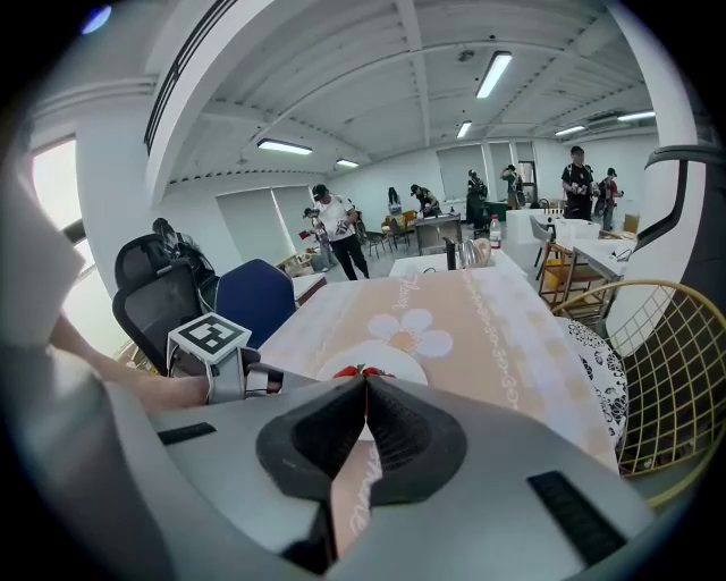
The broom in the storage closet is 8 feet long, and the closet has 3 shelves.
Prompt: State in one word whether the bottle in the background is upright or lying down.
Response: Upright

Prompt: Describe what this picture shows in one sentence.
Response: A gripper with dark fingers reaches over a table with a patterned cloth in a large white room where several people are standing or working.

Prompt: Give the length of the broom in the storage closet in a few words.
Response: 8 feet

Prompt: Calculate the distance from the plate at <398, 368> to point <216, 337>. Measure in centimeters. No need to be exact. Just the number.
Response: 24

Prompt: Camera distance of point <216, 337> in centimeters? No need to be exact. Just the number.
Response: 14

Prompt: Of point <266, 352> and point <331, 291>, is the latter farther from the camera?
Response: yes

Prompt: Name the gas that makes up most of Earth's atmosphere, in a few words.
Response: Nitrogen

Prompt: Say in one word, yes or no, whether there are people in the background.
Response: Yes

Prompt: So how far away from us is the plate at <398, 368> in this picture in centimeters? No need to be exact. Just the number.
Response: 25

